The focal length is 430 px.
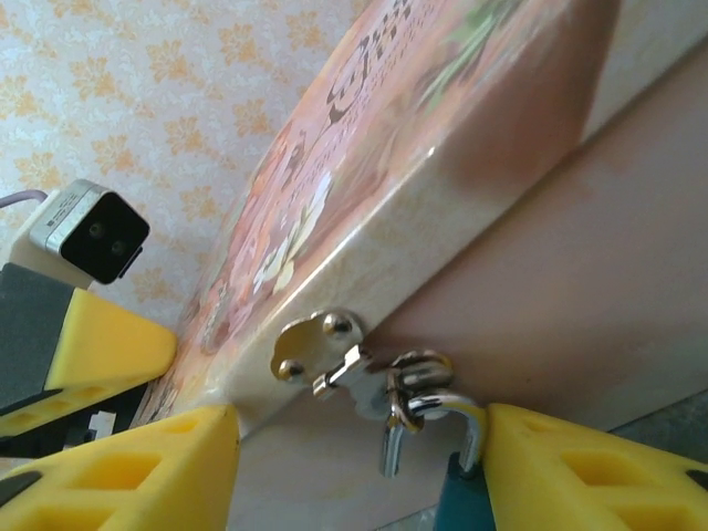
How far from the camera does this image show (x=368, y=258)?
6.8 centimetres

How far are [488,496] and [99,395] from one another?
5.20 inches

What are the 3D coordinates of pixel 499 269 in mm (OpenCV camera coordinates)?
(23, 1, 71)

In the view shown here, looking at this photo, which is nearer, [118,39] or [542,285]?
[542,285]

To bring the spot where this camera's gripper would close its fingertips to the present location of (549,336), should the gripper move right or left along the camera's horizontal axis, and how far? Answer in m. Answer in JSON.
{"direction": "right", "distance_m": 0.035}

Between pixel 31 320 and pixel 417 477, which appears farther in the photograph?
pixel 31 320

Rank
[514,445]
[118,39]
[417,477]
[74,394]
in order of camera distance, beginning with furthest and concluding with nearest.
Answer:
[118,39]
[74,394]
[417,477]
[514,445]

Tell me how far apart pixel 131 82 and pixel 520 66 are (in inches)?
24.98

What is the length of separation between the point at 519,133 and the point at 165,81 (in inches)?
24.62

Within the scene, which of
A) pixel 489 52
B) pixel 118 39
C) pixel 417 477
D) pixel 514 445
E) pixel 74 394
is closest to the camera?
pixel 489 52

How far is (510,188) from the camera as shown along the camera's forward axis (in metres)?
0.060

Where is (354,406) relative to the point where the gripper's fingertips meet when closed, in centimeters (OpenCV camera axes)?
(-0.1, -0.3, 0.3)

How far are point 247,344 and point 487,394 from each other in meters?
0.050

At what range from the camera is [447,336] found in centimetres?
8.0

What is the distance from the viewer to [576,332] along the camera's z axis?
8.0 cm

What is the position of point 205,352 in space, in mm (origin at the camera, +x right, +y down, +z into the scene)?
(-41, 24, 117)

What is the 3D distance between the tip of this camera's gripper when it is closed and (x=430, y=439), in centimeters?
2.4

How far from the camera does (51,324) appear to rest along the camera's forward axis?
0.144 m

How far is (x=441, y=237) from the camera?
6.5cm

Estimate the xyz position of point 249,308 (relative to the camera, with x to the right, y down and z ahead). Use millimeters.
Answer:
(-25, 11, 98)

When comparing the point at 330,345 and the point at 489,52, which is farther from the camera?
the point at 330,345

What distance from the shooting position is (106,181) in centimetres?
58.1

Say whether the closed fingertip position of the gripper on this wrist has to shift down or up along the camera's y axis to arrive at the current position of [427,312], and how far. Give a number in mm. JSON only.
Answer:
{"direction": "up", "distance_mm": 26}

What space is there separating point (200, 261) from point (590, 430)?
2.071ft

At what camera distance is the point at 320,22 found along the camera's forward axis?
23.72 inches

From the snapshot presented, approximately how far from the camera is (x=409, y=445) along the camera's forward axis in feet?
0.359
